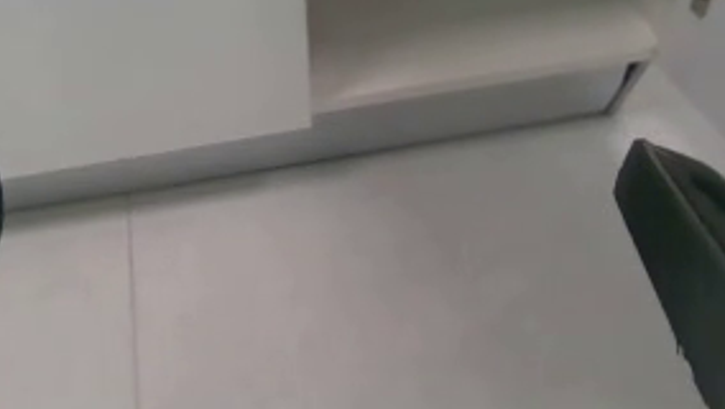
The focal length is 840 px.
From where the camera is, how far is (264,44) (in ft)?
2.547

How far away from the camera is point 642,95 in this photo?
1.057 metres

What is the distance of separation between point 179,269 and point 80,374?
152mm

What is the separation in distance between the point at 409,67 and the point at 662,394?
399 mm

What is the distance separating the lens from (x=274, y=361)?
818 millimetres

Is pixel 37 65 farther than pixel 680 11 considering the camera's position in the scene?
No

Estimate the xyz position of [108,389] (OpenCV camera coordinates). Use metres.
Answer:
(-0.249, 0.181, 0.793)

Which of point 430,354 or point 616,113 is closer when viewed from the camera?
point 430,354

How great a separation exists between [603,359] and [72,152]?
0.556m

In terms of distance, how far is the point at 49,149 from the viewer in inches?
31.68

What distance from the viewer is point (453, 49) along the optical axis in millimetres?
910

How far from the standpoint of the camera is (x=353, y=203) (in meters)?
0.945

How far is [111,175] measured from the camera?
914mm

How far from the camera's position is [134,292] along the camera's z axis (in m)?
0.863

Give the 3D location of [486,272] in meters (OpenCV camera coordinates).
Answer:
(0.124, 0.071, 0.892)

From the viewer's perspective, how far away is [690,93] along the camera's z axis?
2.990ft

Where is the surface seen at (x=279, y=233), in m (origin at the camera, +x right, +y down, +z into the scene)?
(-0.094, 0.033, 0.914)

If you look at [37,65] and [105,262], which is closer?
[37,65]

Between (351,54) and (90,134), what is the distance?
0.288m

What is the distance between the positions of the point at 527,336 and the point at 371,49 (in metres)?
0.336

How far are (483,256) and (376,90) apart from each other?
0.682 ft
